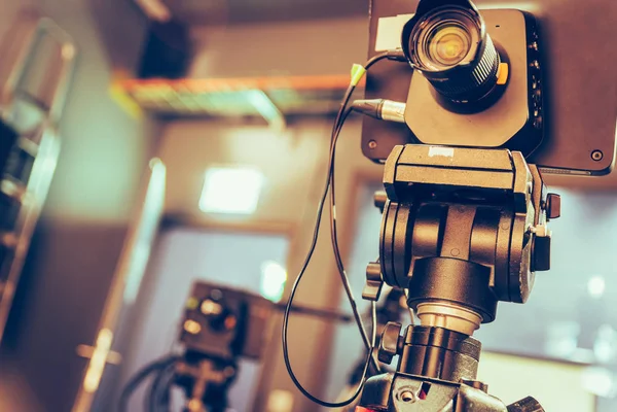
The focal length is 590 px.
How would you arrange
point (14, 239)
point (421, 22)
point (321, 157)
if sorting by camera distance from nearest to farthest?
point (421, 22), point (14, 239), point (321, 157)

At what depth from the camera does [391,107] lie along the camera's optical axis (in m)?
0.73

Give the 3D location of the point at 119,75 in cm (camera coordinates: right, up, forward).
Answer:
(-113, 78, 356)

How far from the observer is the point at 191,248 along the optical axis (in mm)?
3463

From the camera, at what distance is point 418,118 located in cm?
71

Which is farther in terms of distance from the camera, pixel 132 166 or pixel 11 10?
pixel 132 166

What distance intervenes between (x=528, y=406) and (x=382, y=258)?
8.5 inches

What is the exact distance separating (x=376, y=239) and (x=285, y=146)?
34.6 inches

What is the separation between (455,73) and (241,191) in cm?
280

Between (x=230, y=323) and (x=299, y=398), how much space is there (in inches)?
37.9

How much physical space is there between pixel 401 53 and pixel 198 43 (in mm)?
3335

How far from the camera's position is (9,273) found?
8.79 feet

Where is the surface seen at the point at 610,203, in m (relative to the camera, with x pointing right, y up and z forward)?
(1.30, 0.01, 2.55)

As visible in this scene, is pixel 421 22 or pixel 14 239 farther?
pixel 14 239

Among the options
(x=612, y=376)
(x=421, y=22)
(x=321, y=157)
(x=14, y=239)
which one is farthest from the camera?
(x=321, y=157)

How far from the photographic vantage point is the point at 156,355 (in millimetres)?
3307

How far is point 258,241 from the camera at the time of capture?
3318mm

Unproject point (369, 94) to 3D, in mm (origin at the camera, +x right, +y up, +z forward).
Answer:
(82, 149, 793)

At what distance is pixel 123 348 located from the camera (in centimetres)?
329

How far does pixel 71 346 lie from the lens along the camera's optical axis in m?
3.16

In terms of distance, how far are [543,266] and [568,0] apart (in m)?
0.33

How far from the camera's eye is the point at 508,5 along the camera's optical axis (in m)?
0.75

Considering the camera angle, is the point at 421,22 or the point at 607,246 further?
the point at 607,246
